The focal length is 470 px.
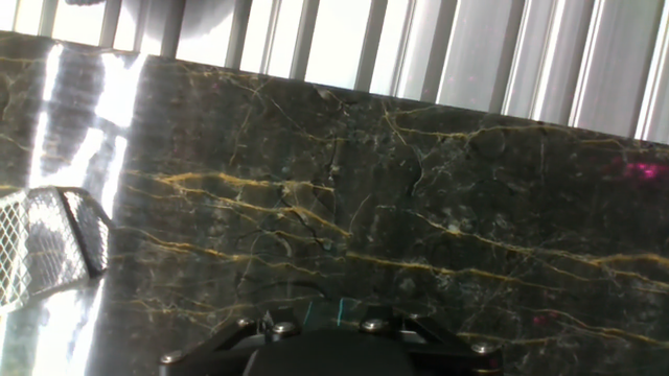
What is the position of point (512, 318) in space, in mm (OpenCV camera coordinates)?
(102, 79, 278)

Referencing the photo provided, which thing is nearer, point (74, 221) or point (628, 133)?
point (628, 133)

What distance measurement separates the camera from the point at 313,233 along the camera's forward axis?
0.931ft

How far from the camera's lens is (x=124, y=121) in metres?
0.289

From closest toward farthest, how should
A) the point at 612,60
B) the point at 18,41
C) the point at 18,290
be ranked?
the point at 18,290, the point at 612,60, the point at 18,41

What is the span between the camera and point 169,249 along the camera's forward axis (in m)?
0.289

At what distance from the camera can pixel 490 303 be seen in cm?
27.8

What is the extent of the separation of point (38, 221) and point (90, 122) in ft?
0.215

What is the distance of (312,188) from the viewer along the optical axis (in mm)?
283

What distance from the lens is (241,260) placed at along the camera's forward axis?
28.7cm

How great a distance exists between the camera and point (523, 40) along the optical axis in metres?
0.274

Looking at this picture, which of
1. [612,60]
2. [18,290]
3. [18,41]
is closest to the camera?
[18,290]

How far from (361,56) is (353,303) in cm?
14.7

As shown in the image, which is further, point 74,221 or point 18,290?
point 74,221

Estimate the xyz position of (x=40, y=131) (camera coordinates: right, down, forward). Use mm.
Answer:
(-183, -32, 292)

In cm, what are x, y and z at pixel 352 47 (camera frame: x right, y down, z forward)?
(0.9, -8.1, 28.0)

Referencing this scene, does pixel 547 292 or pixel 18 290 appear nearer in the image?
pixel 18 290

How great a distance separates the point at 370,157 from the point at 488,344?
0.427ft

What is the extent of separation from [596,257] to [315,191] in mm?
167

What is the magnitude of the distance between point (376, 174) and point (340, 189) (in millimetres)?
24

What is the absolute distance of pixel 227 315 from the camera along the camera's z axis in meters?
0.288

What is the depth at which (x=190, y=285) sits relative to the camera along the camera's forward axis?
0.289m

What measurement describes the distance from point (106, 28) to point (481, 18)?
0.225 metres
